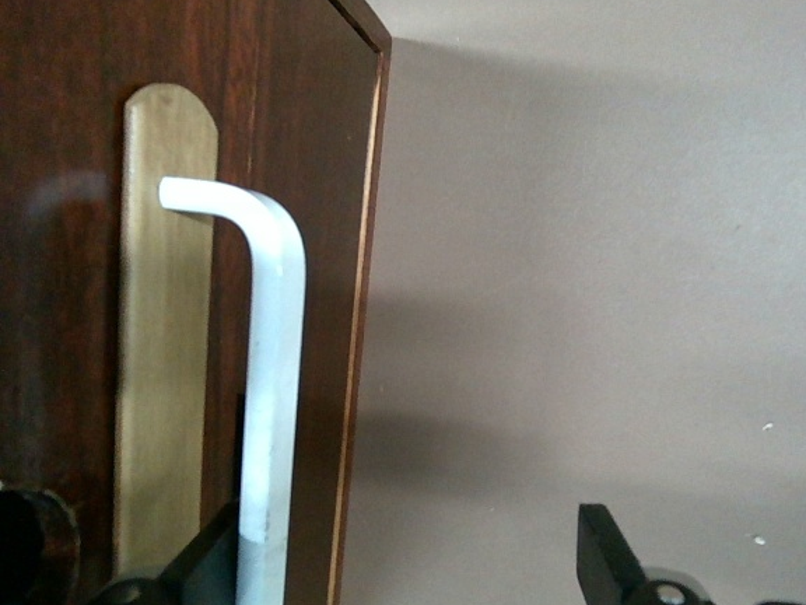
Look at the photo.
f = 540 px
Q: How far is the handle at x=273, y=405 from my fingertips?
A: 6.6 cm.
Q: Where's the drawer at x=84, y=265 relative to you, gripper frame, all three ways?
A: Left 6.5 cm; up 7.9 cm; back 4.8 cm.
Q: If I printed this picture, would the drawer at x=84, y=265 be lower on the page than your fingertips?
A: No.
